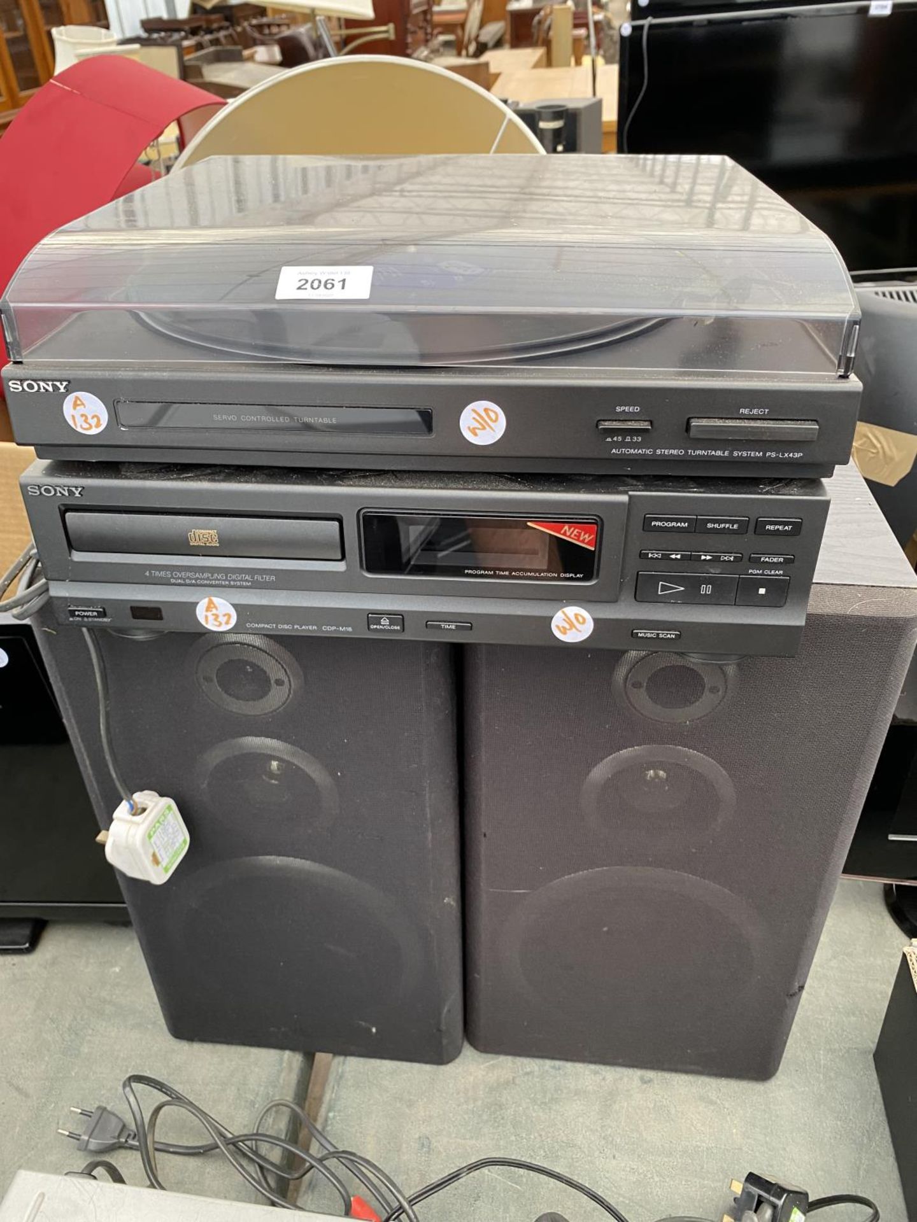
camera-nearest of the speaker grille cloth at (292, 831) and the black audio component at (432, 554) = the black audio component
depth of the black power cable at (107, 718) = 0.679m
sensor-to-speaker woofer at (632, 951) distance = 0.741m
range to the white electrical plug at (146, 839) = 0.682m
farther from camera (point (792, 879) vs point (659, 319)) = point (792, 879)
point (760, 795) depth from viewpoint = 0.666m
